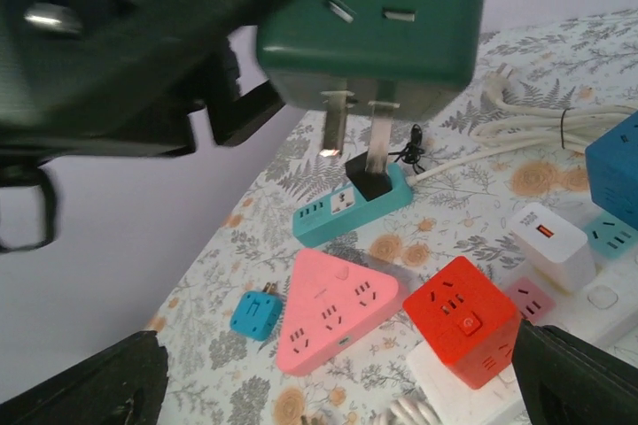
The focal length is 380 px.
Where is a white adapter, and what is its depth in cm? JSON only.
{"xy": [550, 241], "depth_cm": 25.6}
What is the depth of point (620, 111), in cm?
32.8
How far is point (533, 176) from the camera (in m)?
0.387
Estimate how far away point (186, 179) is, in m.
0.676
